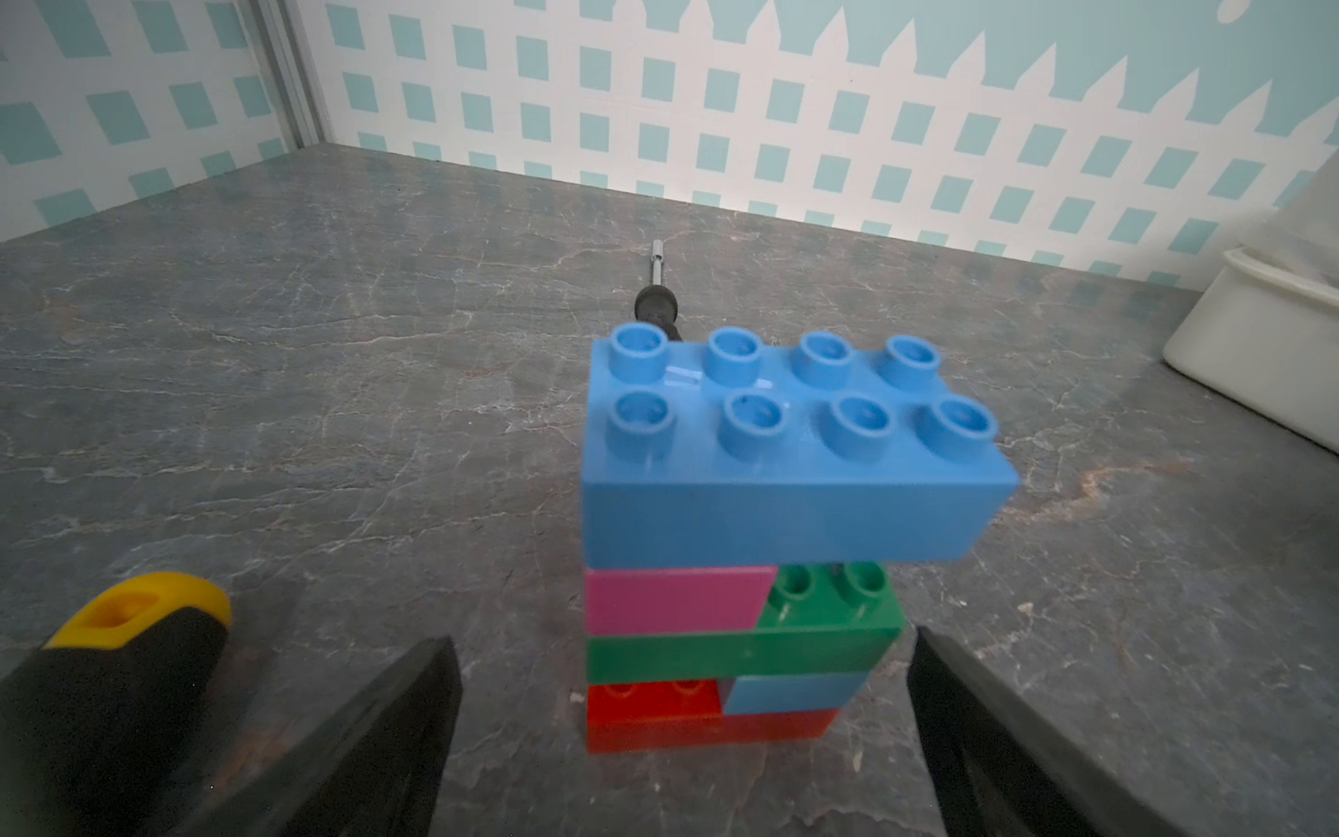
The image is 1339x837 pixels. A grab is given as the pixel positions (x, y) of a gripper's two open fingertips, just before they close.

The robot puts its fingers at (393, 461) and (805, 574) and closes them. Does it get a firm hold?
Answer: No

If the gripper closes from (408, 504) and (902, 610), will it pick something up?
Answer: No

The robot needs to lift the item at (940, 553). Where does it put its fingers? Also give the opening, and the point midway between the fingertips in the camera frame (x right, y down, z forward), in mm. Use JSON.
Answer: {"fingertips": [[517, 548], [990, 563]], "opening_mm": 85, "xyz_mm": [16, 24, 81]}

